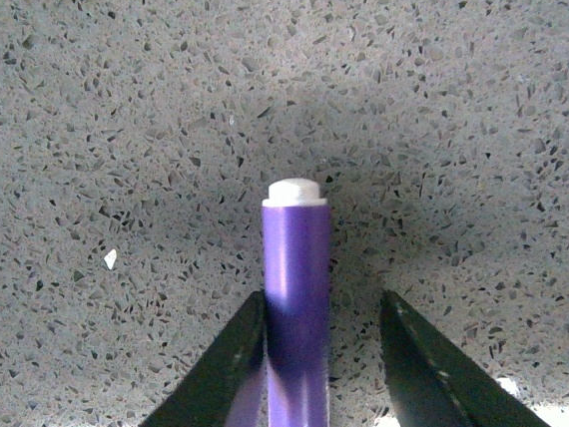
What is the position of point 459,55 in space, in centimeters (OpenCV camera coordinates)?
(4.4, -3.9, 10.0)

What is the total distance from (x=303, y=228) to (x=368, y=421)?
0.185 ft

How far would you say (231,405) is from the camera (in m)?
0.06

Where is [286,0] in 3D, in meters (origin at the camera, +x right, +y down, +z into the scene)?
(0.001, -0.053, 0.100)

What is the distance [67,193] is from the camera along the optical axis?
4.06 inches

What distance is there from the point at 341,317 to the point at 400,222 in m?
0.03

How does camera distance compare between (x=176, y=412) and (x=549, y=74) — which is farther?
(x=549, y=74)

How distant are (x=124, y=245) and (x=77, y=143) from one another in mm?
29

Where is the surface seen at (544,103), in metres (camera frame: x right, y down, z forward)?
(0.065, -0.028, 0.100)

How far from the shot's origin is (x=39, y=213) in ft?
0.34

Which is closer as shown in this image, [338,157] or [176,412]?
[176,412]

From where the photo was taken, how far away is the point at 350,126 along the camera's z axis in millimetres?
101

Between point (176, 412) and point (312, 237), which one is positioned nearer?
point (176, 412)

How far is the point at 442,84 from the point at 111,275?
0.10 metres

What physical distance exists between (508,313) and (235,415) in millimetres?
76

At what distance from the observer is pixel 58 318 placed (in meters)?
0.10

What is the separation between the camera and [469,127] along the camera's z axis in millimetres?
100

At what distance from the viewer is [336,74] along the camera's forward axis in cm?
10.0

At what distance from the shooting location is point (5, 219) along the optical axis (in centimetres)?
10.3

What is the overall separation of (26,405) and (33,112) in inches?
3.09

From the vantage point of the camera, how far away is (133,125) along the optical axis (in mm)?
102
